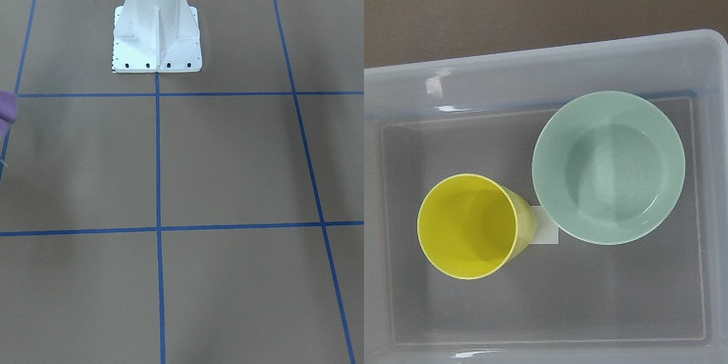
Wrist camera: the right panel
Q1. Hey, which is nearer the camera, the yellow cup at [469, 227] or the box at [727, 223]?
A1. Pretty sure it's the box.

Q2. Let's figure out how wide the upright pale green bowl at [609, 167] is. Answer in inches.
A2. About 4.7 inches across.

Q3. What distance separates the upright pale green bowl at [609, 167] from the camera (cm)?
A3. About 38.5 centimetres.

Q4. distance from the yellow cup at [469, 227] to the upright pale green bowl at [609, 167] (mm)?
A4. approx 131 millimetres

